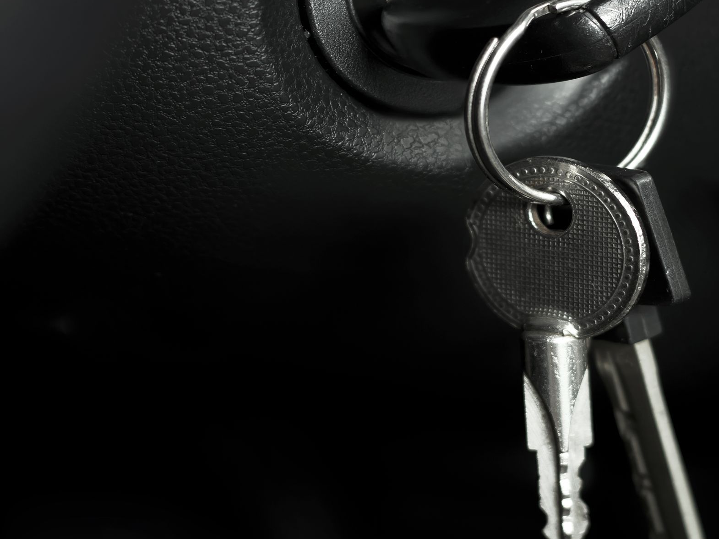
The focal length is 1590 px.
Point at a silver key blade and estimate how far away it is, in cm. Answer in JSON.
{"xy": [654, 454], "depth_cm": 22.4}
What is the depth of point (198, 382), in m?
0.229
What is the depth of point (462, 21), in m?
0.193
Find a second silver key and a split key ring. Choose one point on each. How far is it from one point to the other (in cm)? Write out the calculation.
Second silver key: at (560, 307), depth ≈ 20.3 cm
Split key ring: at (491, 73), depth ≈ 18.9 cm
Offset across the image ≈ 3.1 cm
Depth offset = 20.3 - 18.9 = 1.4 cm
Distance = √(offset across the image² + depth offset²) = √(3.1² + 1.4²) = 3.4 cm
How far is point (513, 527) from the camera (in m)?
0.260
